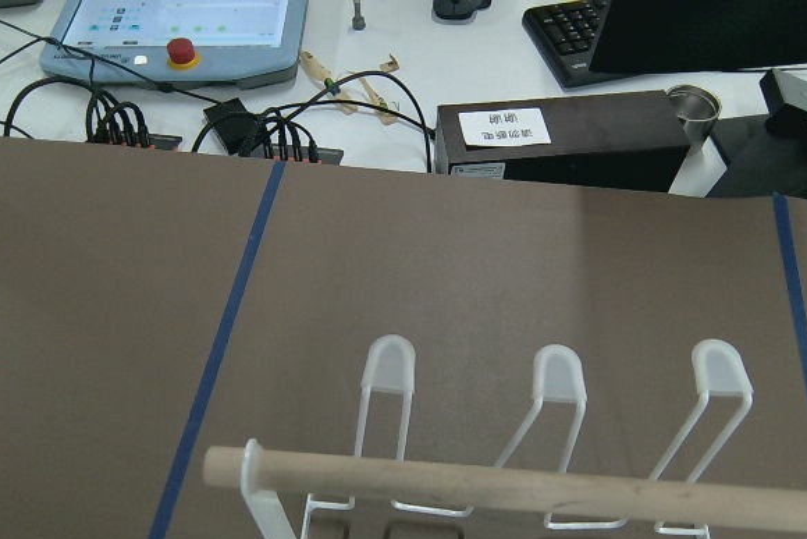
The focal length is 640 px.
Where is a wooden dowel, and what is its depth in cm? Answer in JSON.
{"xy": [433, 483], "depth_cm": 21.2}
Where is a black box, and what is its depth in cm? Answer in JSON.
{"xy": [621, 139], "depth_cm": 59.7}
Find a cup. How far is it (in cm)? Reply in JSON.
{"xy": [696, 105], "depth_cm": 64.0}
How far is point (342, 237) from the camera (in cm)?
49.2
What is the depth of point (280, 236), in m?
0.493
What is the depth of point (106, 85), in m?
0.737
